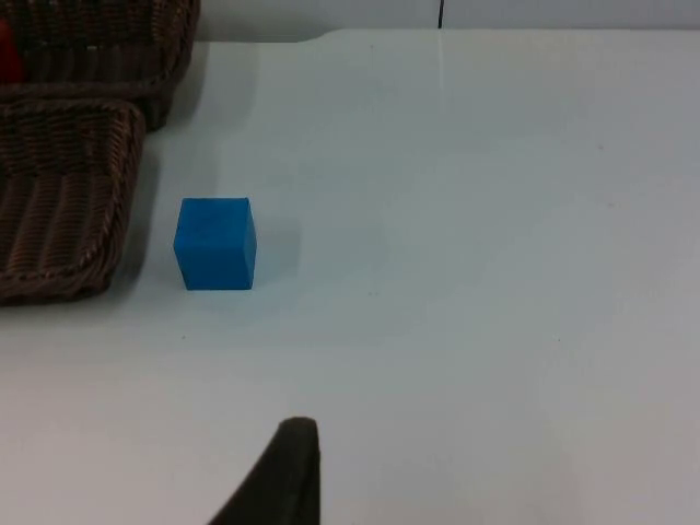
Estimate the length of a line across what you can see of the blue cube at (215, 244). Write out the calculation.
True span ≈ 6.7 cm
Endpoints: (215, 198), (215, 289)
Span in pixels = 289 − 198 = 91 px
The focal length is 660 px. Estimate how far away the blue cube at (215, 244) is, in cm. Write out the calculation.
Depth = focal length × true span ÷ span in pixels = 660 × 6.7 ÷ 91 = 48.6 cm
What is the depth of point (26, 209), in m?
0.539
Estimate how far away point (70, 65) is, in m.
0.666
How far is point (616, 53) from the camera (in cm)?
69.8
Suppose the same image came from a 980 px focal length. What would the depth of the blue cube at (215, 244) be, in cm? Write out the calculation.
Depth = focal length × true span ÷ span in pixels = 980 × 6.7 ÷ 91 = 72.2 cm
